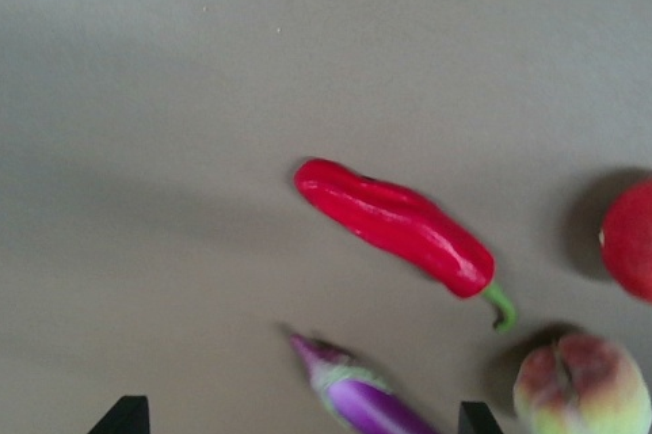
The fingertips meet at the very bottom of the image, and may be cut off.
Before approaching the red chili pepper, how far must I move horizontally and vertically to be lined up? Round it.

4 cm to the right; 6 cm up.

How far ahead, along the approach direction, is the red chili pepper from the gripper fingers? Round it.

15 cm.

